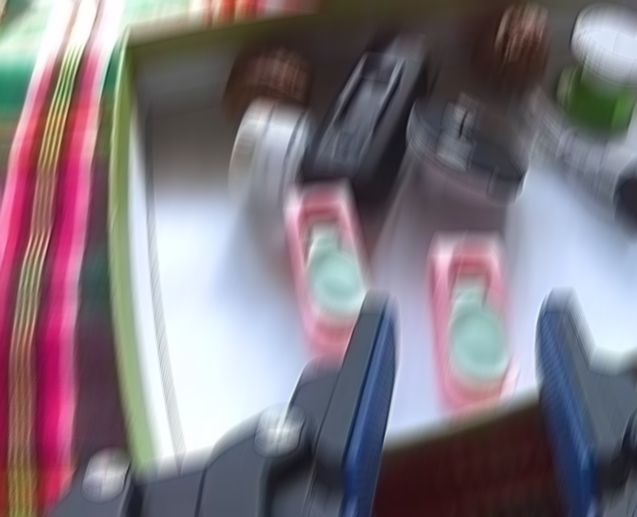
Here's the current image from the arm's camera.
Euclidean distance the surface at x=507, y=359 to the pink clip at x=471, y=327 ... 12 mm.
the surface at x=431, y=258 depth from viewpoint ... 158 mm.
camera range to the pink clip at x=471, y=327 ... 138 mm.
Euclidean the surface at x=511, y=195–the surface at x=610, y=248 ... 38 mm.
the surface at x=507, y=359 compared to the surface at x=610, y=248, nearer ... The surface at x=507, y=359.
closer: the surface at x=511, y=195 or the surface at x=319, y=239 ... The surface at x=319, y=239.
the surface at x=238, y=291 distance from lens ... 173 mm.
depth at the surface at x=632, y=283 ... 165 mm.
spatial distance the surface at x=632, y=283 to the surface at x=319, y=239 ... 99 mm.
